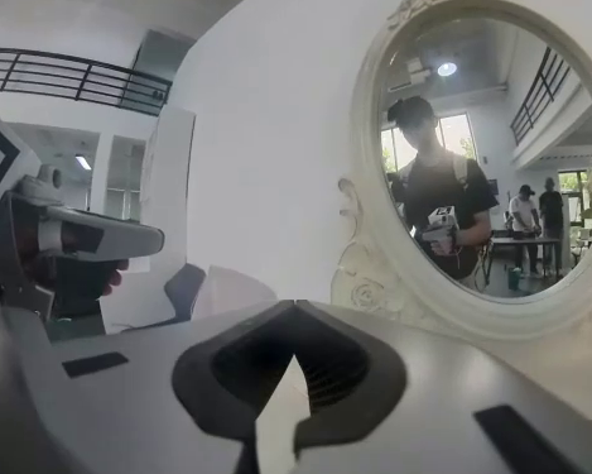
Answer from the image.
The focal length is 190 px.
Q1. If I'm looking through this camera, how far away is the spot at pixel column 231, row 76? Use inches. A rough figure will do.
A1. 30 inches from the camera.

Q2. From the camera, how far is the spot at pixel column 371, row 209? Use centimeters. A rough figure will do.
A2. 32 centimeters or so.

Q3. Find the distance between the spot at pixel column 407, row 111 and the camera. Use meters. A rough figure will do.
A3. The camera is 0.28 meters from the spot at pixel column 407, row 111.

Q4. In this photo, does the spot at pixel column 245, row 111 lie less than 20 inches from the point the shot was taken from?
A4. no

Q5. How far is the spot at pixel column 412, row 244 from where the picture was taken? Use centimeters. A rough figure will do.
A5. That's 28 centimeters.

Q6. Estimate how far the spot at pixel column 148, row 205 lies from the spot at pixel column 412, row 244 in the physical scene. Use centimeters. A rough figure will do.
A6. approx 142 centimeters

